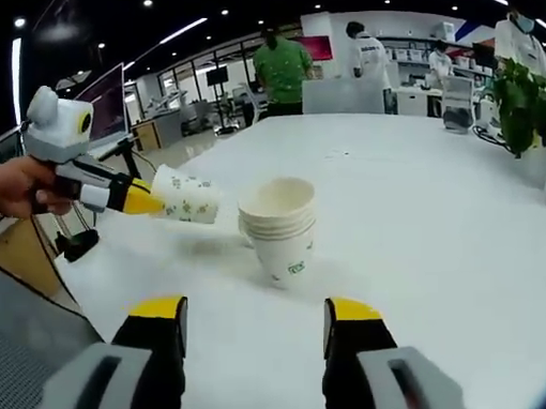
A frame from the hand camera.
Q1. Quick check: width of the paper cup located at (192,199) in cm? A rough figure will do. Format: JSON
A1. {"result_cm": 6}

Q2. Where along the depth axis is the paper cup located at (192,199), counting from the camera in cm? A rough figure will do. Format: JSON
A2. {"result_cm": 25}

